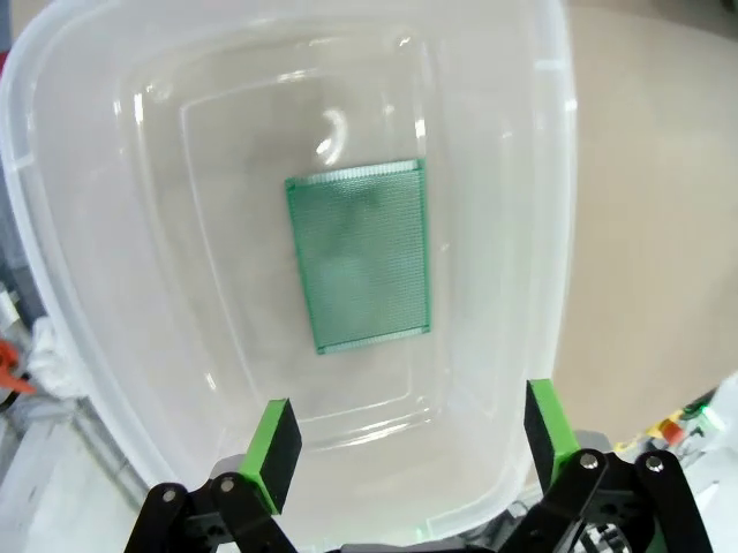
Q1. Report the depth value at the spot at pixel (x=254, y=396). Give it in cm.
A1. 29.2

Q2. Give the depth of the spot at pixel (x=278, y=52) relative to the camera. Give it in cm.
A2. 19.7

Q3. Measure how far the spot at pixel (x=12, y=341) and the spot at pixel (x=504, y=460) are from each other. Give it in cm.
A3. 141.3

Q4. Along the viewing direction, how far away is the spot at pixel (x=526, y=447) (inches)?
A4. 9.0

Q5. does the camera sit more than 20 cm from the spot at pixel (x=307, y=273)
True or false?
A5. True.

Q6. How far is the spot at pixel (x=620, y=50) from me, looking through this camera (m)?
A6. 0.228

